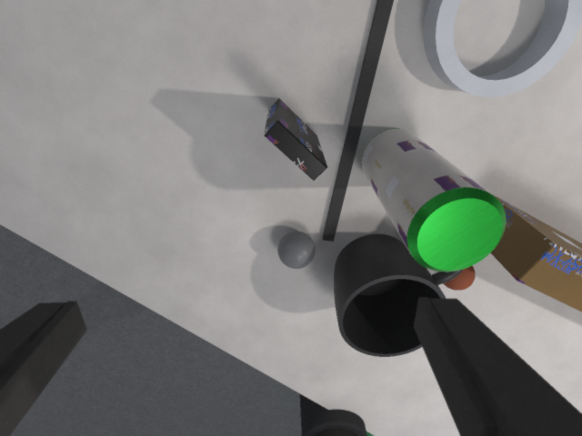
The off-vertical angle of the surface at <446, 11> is 90°.
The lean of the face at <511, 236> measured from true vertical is 0°.
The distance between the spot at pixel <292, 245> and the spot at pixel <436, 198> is 0.154 meters.
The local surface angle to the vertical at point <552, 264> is 90°.
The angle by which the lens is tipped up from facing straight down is 28°.
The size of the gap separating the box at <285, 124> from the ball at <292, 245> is 0.077 meters.
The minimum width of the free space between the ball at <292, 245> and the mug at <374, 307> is 0.025 meters.
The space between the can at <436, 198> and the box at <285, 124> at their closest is 0.042 meters.
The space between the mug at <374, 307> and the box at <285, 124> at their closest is 0.101 meters.
